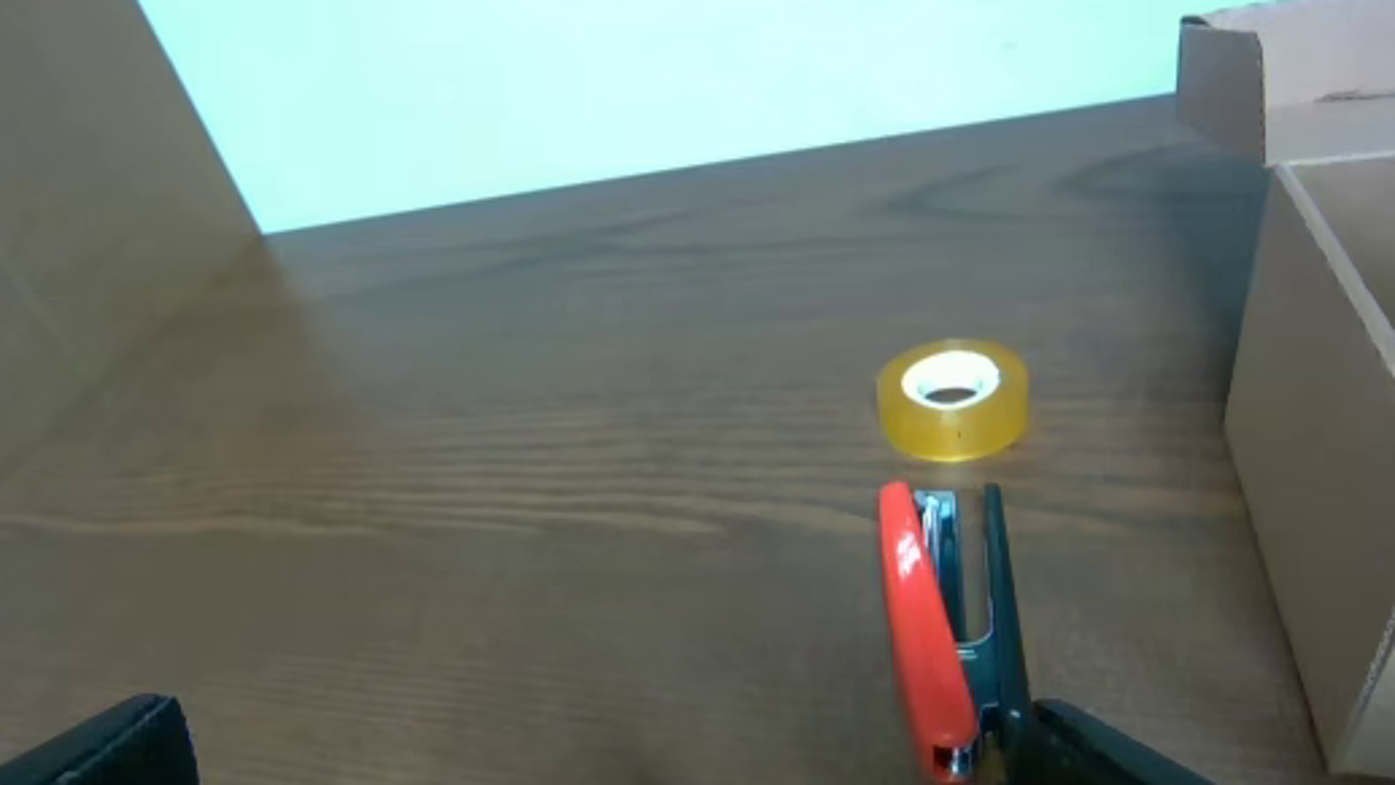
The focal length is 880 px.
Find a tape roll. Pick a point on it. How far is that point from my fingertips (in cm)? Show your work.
Where the fingertips would meet: at (582, 745), depth ~ 9.5 cm
Tape roll: at (953, 384), depth ~ 34.2 cm
Ahead = object depth - fingertip depth = 34.2 - 9.5 = 24.7 cm
Right of the fingertips ~ 14.3 cm
Down from the fingertips ~ -5.4 cm
Straight-line distance = sqrt(ahead**2 + right**2 + down**2) = sqrt(24.7**2 + 14.3**2 + (-5.4)**2) = 29.0 cm
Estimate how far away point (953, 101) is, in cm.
54.6
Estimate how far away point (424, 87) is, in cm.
63.1
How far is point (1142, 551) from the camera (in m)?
0.28
